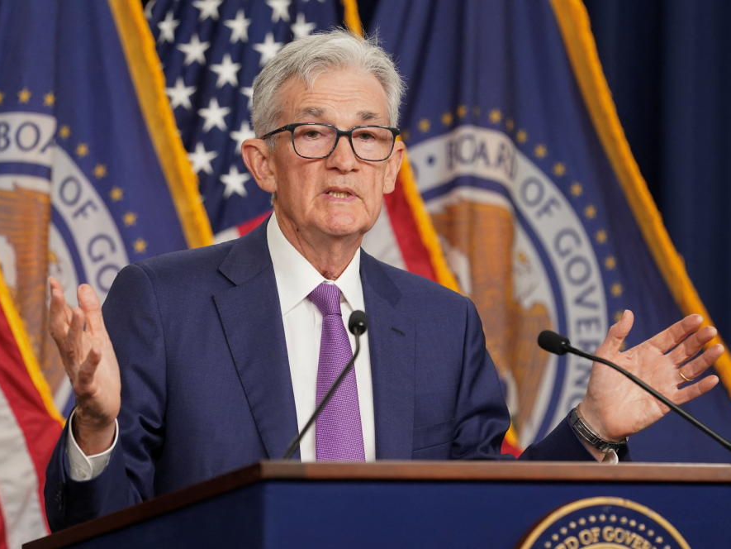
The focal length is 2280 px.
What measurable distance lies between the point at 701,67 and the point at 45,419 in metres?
3.09

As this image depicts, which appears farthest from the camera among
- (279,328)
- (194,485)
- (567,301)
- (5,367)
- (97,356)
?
(567,301)

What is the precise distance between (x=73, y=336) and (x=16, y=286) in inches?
146

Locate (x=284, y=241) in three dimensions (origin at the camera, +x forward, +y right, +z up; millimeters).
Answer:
(5016, -178, 72)

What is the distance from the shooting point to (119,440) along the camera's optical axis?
3789 millimetres

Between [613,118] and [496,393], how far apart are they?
326 cm

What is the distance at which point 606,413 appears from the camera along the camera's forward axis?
14.3ft

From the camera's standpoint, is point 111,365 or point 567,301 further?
point 567,301

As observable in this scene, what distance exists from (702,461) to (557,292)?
32.1 inches

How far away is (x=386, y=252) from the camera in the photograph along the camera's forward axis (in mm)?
7937

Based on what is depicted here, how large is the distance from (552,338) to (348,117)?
1028 millimetres

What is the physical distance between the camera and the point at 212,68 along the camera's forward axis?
7973 mm

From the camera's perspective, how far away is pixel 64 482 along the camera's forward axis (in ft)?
12.2

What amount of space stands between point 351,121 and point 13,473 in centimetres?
235

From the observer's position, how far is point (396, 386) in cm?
476

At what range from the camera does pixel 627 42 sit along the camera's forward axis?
29.2 ft

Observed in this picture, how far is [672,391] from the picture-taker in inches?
171

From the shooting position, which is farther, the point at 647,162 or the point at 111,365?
the point at 647,162

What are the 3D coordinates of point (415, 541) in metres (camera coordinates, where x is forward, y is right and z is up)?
(2.82, 0.06, -0.33)

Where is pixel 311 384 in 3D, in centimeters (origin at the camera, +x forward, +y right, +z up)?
(465, -11, -22)

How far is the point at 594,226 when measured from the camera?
26.9 ft

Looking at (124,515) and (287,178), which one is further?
(287,178)

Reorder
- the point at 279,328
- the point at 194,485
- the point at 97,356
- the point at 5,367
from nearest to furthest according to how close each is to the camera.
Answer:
1. the point at 194,485
2. the point at 97,356
3. the point at 279,328
4. the point at 5,367
